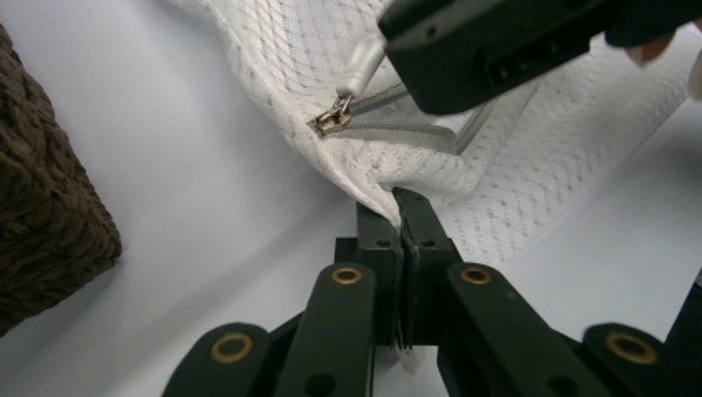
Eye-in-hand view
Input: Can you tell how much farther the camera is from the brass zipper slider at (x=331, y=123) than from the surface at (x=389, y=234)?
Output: 24 millimeters more distance.
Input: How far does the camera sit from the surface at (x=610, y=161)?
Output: Depth: 140 millimeters.
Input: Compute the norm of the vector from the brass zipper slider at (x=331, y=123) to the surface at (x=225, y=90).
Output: approx 58 millimeters
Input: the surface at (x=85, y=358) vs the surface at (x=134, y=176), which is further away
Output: The more distant is the surface at (x=134, y=176).
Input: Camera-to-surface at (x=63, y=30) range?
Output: Estimated at 138 millimeters.
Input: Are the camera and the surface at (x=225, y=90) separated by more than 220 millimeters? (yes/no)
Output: No
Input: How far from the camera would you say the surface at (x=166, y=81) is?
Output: It's roughly 132 millimeters from the lens.
